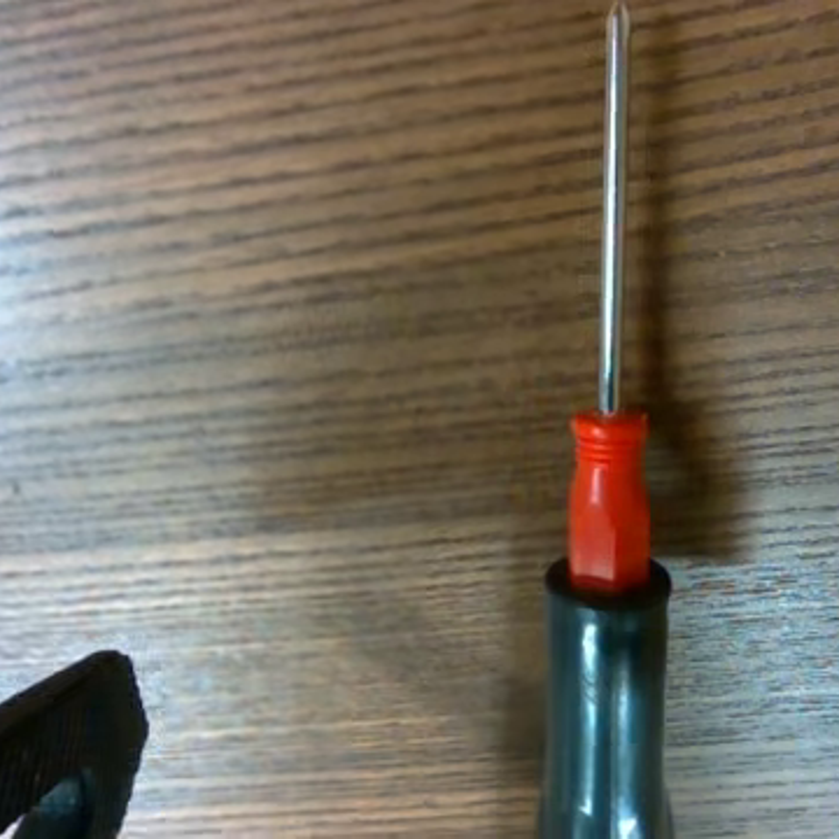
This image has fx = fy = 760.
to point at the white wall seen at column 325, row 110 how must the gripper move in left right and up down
I can't answer that: there isn't a white wall in the photo.
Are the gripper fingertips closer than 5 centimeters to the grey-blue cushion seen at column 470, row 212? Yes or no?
The camera can't see the grey-blue cushion from here.
Locate the screwdriver with one point.
column 609, row 502
